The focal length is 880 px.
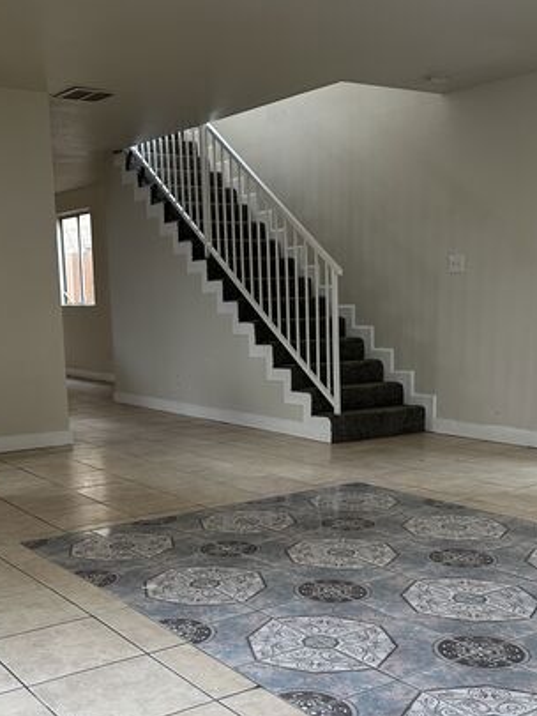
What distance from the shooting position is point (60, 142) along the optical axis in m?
8.33

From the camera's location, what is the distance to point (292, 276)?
7799mm

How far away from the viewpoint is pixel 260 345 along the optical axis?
7161 millimetres

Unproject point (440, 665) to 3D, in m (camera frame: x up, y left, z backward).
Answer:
(-0.89, -0.50, -2.47)

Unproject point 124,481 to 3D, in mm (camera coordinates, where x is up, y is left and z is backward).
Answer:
(-740, 861, -5166)

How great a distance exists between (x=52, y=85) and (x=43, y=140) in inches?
16.2

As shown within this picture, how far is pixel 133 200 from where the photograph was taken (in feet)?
28.5

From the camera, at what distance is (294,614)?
2.91 m

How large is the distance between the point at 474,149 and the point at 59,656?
5066 millimetres

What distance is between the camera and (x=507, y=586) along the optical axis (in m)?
3.19

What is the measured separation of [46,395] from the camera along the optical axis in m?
6.41

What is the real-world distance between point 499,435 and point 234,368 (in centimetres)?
228

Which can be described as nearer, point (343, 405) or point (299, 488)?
point (299, 488)

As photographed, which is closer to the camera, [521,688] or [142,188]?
[521,688]

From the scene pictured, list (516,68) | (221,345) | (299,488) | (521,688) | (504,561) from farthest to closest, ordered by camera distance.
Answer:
(221,345) > (516,68) > (299,488) > (504,561) > (521,688)

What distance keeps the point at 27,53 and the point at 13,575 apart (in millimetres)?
3239

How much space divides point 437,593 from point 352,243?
4767 millimetres

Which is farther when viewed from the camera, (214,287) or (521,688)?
(214,287)

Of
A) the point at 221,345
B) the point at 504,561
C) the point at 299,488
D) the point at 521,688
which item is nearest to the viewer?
the point at 521,688

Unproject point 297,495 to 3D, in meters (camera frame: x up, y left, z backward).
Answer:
(-0.75, -0.16, -4.73)

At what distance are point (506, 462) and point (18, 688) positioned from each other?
398 cm

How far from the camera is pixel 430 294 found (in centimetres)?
689

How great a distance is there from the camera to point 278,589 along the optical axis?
3.17 meters
